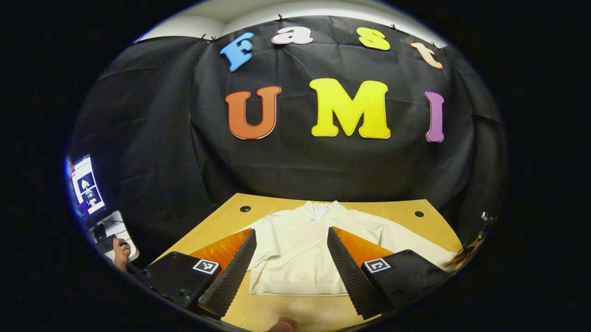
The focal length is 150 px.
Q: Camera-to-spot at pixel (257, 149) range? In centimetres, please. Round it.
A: 70 centimeters
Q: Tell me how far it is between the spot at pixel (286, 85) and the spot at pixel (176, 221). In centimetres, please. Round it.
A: 107 centimeters
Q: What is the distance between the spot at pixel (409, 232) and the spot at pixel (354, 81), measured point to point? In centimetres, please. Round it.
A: 72 centimeters
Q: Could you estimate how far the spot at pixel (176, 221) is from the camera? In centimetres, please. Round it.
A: 65 centimeters
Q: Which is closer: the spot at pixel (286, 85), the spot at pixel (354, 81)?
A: the spot at pixel (354, 81)
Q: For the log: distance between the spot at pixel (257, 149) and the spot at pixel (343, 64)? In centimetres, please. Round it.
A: 62 centimeters
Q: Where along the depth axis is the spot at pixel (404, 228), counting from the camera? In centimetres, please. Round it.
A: 41 centimeters
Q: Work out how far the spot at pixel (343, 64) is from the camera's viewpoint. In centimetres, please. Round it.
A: 46 centimeters
